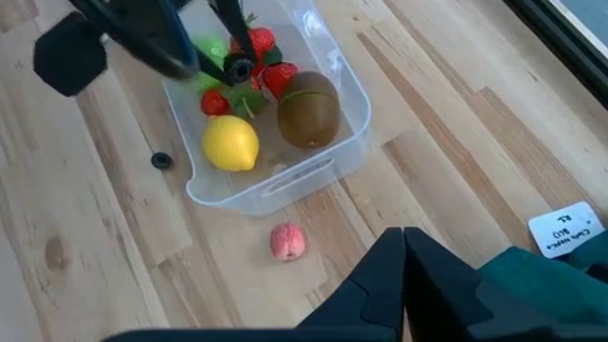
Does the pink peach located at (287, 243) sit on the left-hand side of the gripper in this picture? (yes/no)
Yes.
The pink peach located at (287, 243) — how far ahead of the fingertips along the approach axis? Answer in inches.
Approximately 7.7 inches.
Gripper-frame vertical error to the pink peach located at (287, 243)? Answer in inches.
4.4 inches down.
